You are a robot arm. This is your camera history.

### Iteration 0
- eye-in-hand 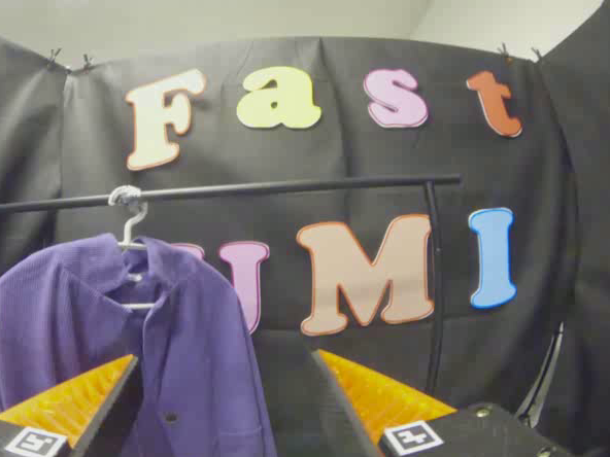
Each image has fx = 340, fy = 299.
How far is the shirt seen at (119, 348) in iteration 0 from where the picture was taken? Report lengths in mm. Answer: 360
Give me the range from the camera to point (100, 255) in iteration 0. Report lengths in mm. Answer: 362

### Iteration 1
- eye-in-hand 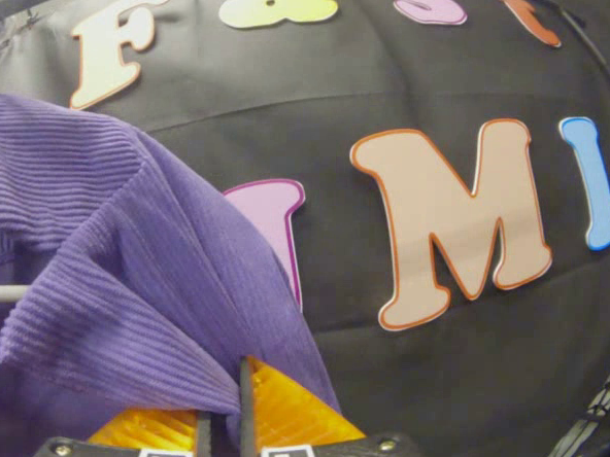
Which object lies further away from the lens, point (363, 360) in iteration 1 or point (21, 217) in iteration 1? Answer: point (363, 360) in iteration 1

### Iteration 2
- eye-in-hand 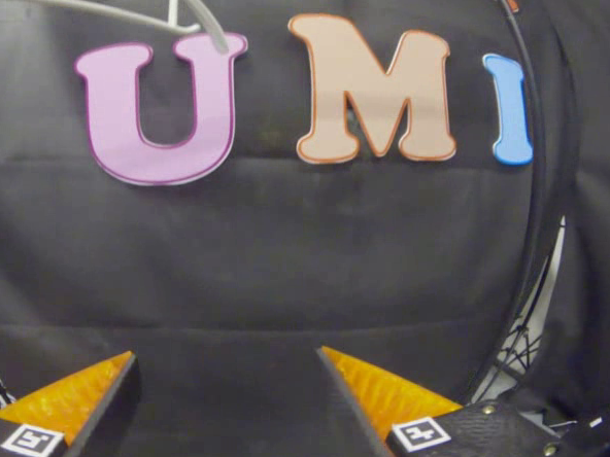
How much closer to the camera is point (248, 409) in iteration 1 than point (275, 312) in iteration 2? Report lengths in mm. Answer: 456
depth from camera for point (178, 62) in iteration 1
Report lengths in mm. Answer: 485
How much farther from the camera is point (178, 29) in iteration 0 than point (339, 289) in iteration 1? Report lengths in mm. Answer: 1273
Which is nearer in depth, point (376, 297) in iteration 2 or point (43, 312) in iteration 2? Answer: point (43, 312) in iteration 2
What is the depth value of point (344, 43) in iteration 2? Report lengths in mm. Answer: 484
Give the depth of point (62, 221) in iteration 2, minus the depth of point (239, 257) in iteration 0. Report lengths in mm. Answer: -365
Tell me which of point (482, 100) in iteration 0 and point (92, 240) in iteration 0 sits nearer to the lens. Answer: point (92, 240) in iteration 0
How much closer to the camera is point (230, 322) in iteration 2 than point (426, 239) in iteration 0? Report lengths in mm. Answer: 283
